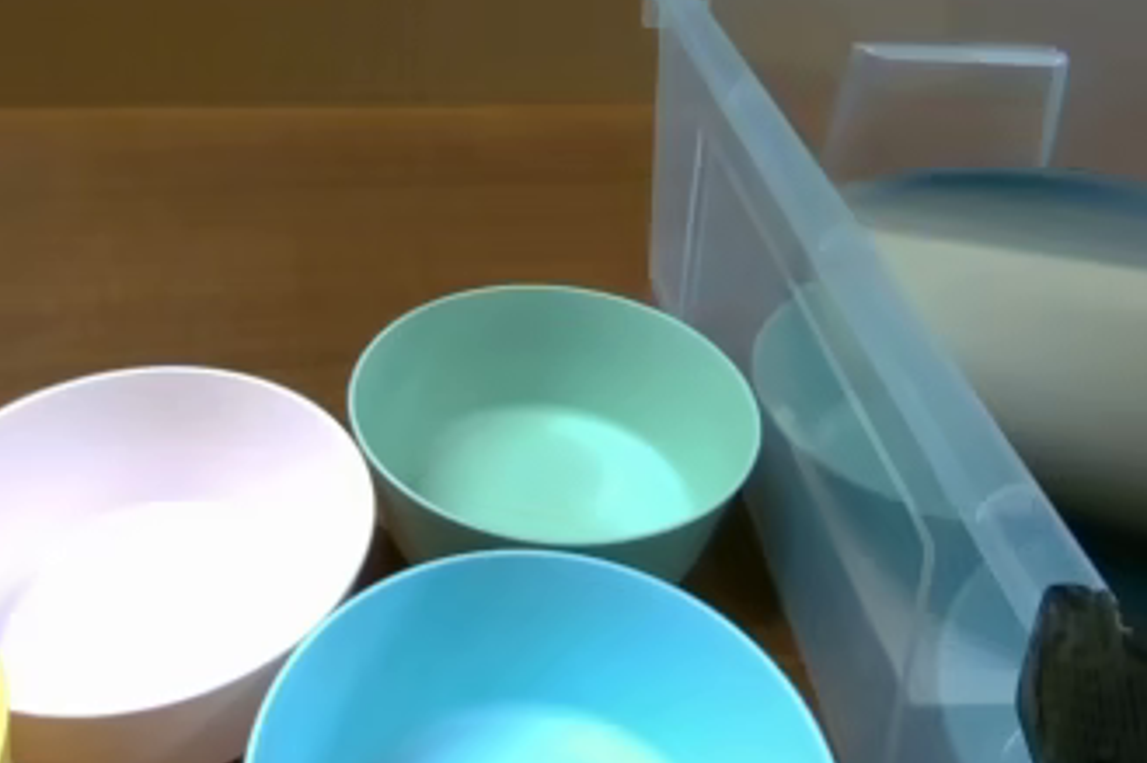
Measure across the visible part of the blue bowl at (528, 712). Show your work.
Physical size ≈ 11.4 cm
Opposite edges: (266, 707), (803, 707)
Size in the image = 803 − 266 = 537 px
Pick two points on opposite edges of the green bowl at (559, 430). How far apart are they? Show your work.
Physical size ≈ 11.7 cm
Opposite edges: (351, 412), (758, 445)
Size in the image = √((758 − 351)² + (445 − 412)²) = 408 px
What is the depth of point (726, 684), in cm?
25.5
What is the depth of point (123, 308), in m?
0.44
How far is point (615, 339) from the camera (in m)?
0.38
